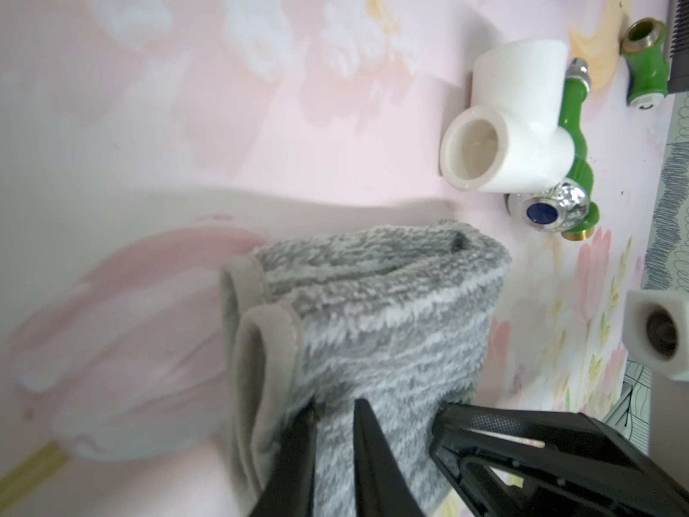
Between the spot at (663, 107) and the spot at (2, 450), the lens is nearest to the spot at (2, 450).
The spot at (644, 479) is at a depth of 0.116 m.
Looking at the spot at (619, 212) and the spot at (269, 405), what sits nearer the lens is the spot at (269, 405).
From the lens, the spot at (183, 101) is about 0.078 m away.
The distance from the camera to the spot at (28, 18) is 0.059 m.
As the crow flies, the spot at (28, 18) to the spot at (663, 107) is 0.627 m.
